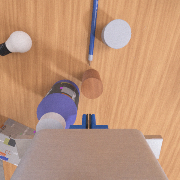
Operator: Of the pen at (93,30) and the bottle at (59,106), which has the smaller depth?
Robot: bottle
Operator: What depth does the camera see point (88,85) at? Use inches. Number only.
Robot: 7
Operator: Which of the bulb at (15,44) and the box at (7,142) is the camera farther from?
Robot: box
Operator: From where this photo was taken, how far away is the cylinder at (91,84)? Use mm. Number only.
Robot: 188
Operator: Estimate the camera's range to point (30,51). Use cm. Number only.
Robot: 23
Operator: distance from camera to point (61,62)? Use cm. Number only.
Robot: 24
